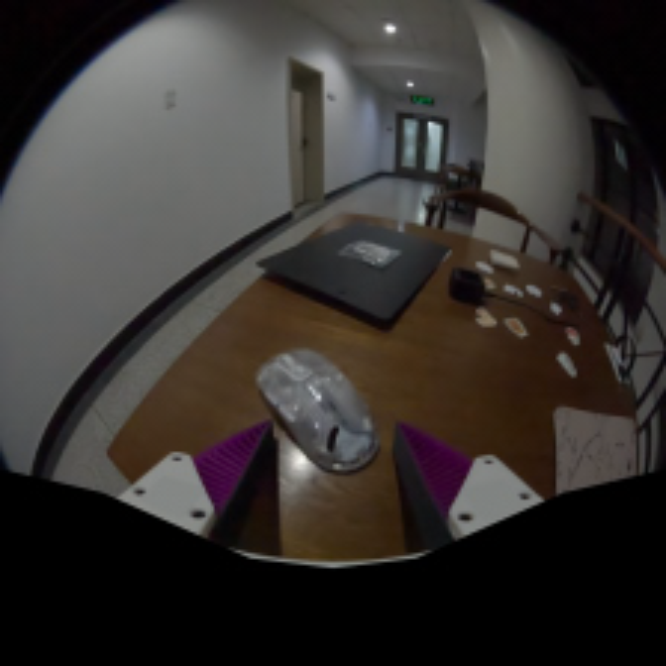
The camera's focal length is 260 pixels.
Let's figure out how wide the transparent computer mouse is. Edge to edge, the transparent computer mouse spans 58 mm.
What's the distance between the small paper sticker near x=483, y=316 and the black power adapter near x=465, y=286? distance from the small paper sticker near x=483, y=316 to the black power adapter near x=465, y=286 is roughly 50 mm
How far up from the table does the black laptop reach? In this pose, the height of the black laptop is 17 mm.
